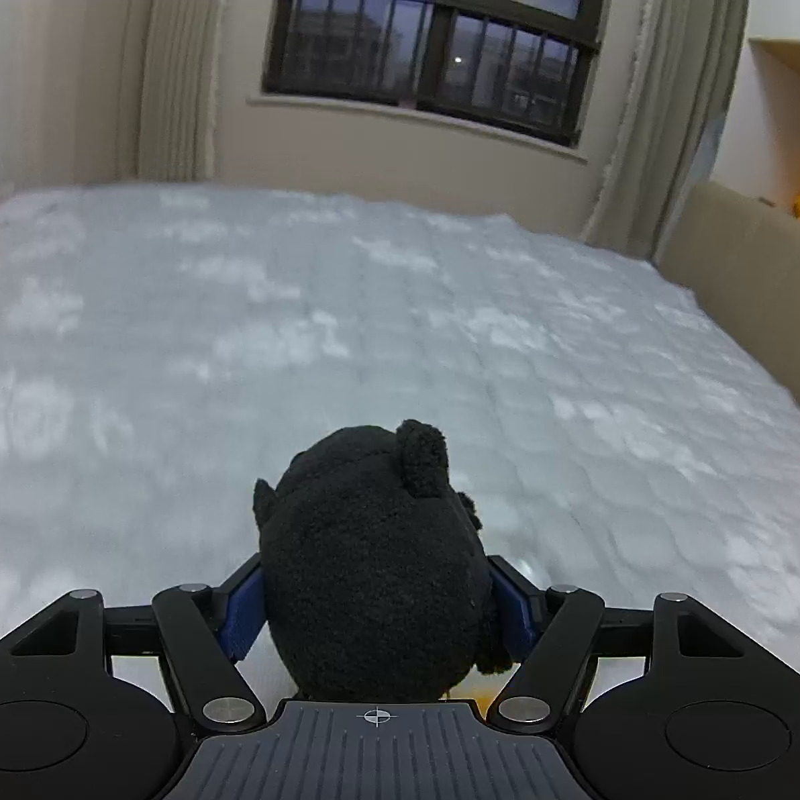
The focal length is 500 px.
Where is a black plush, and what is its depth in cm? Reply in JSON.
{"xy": [380, 598], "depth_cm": 11.1}
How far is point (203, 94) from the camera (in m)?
1.584
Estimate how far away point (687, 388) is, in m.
0.644
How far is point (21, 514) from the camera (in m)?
0.306
